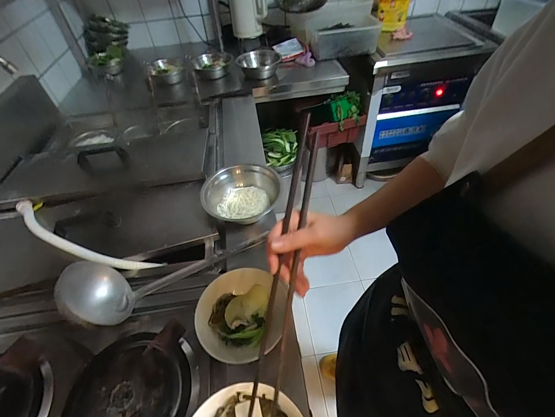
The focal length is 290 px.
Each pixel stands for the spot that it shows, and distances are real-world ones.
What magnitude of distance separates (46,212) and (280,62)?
982mm

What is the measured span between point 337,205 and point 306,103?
0.747 metres

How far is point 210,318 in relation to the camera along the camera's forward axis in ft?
1.659

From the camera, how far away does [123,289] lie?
0.578 meters

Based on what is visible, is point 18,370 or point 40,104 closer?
point 18,370

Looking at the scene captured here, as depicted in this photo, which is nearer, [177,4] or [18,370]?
[18,370]

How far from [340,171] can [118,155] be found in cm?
122.7

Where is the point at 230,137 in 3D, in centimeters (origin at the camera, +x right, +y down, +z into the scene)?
(-20.8, -31.7, 128.6)

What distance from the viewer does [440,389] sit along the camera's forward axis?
30.2cm

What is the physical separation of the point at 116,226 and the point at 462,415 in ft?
2.267

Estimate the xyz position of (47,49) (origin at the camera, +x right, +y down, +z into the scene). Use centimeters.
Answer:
(-91.5, -63.1, 114.9)

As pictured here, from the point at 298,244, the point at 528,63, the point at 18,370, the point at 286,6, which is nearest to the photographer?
the point at 528,63

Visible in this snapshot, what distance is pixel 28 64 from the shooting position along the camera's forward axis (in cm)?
106.2

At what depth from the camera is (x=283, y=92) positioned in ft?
3.723

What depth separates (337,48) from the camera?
1.169 metres

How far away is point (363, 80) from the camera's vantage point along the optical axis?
1.337 m

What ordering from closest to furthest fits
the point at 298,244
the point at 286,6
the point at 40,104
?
the point at 298,244, the point at 40,104, the point at 286,6

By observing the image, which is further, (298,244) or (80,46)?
(80,46)

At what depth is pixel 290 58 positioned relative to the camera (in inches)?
49.48

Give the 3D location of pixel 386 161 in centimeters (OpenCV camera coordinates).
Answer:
(62.8, -26.9, 166.0)

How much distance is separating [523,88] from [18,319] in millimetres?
843

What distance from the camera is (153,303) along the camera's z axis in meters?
0.569

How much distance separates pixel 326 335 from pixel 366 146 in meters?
0.983
